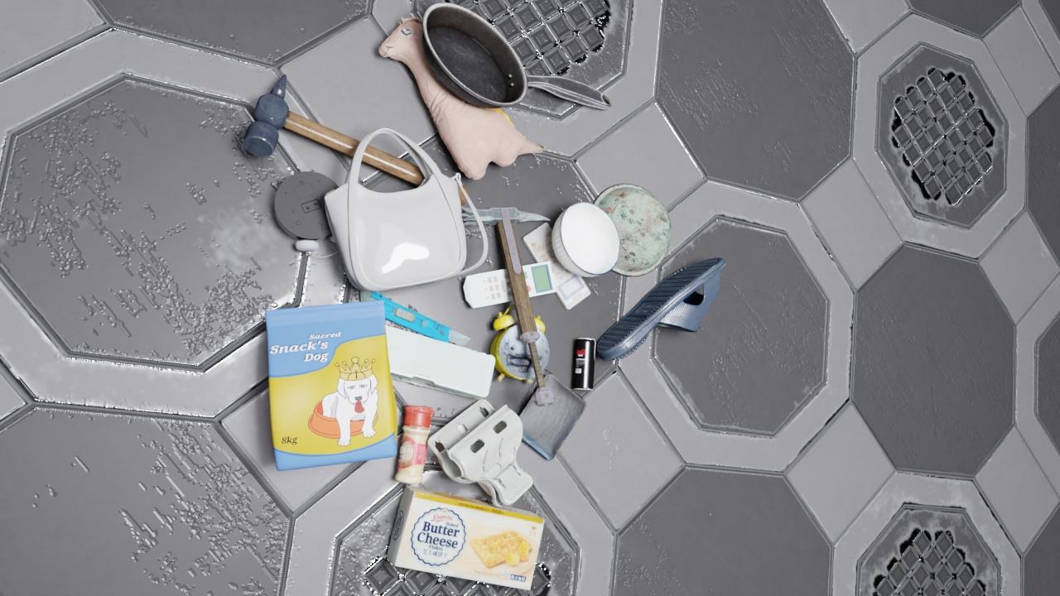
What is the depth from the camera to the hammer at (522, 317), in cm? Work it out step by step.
Opposite edges: (478, 210), (543, 406)
Real size parallel to the image plane ≈ 30.5 cm
Size in pixels = √((543 − 478)² + (406 − 210)²) = 206 px
Focal length ≈ 760 px
Distance from the camera = focal length × real size / size in pixels = 760 × 30.5 / 206 = 112.5 cm
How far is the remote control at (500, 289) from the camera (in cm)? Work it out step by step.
Opposite edges: (463, 294), (555, 276)
Real size parallel to the image plane ≈ 14.4 cm
Size in pixels = √((555 − 463)² + (294 − 276)²) = 94 px
Distance from the camera = focal length × real size / size in pixels = 760 × 14.4 / 94 = 116.4 cm
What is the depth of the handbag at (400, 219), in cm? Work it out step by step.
Opposite edges: (326, 210), (478, 210)
Real size parallel to the image plane ≈ 21.3 cm
Size in pixels = 478 − 326 = 152 px
Distance from the camera = focal length × real size / size in pixels = 760 × 21.3 / 152 = 106.5 cm
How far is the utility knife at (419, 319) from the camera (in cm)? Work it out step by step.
Opposite edges: (359, 292), (466, 345)
Real size parallel to the image plane ≈ 17.4 cm
Size in pixels = √((466 − 359)² + (345 − 292)²) = 119 px
Distance from the camera = focal length × real size / size in pixels = 760 × 17.4 / 119 = 111.1 cm
